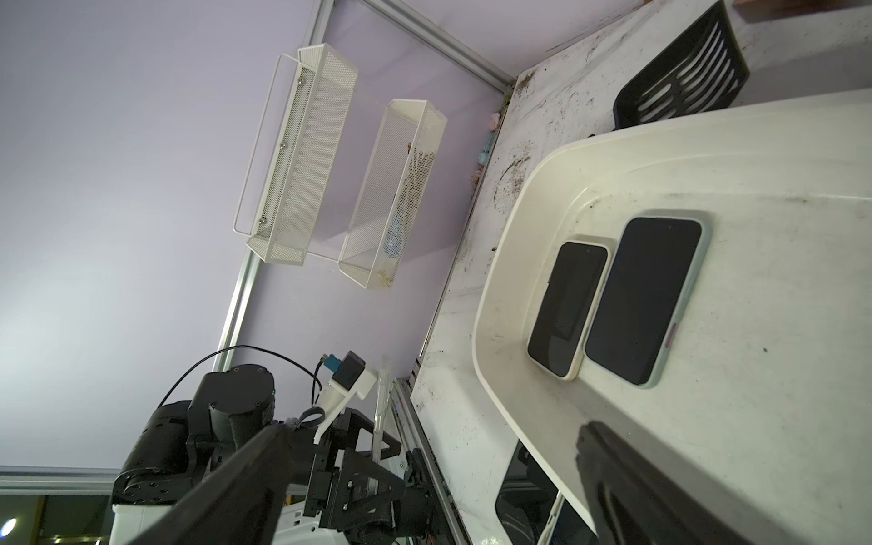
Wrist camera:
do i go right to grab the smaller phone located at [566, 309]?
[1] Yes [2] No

1

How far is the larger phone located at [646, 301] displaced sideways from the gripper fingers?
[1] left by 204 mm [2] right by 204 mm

2

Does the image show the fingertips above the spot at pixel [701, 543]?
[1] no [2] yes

2

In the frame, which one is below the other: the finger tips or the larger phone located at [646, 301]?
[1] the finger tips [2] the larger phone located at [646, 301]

1

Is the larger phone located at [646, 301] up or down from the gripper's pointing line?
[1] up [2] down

2

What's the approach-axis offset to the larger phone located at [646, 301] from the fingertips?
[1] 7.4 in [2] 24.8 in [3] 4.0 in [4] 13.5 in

1

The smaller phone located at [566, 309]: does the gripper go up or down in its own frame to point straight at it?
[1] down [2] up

1

